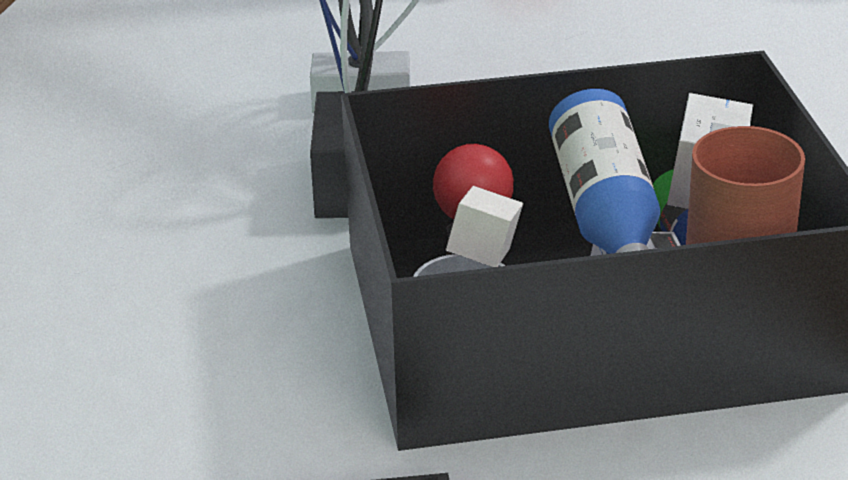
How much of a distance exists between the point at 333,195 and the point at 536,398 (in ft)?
1.222

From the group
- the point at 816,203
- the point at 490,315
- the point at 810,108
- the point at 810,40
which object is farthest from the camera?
the point at 810,40

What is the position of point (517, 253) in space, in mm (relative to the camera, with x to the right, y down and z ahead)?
(89, 13, 1605)

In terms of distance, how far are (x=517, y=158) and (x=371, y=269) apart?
234 mm

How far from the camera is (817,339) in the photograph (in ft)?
4.560

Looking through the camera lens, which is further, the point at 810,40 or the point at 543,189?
the point at 810,40

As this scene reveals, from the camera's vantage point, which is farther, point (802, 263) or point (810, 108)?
point (810, 108)

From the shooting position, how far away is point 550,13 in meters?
2.025

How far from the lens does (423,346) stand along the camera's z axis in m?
1.324

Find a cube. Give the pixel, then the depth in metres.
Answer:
[484,226], 1.387 metres

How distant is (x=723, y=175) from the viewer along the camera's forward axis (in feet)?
4.702

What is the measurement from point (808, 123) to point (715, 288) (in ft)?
0.717

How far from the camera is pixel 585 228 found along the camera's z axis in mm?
1411

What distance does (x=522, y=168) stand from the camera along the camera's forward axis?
5.256 ft

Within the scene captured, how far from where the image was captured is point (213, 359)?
1486 mm

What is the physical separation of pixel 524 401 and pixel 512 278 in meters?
0.126

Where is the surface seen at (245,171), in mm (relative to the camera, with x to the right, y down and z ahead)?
(-185, -71, 1744)

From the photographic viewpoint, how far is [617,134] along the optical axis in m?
1.439
